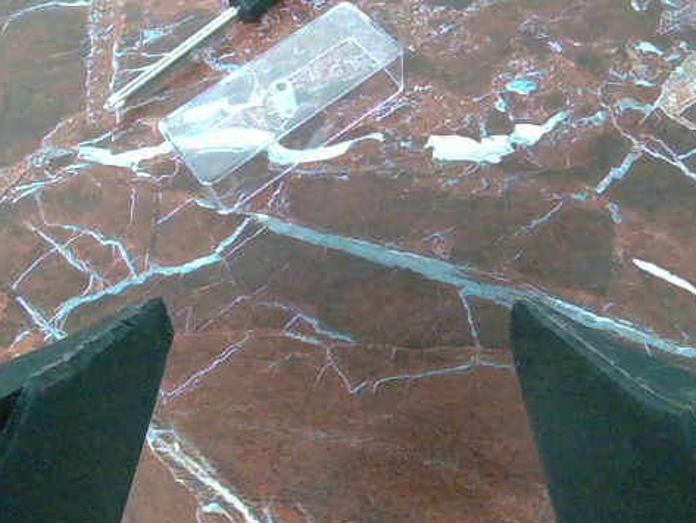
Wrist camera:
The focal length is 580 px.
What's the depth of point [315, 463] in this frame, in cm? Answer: ~18.4 cm
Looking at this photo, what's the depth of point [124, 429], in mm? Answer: ~123 mm
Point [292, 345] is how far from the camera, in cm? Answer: ~19.9 cm
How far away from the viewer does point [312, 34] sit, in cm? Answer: ~24.9 cm
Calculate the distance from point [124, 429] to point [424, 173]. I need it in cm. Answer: ~14.2 cm
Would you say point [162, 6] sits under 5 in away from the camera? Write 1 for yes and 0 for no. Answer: 0
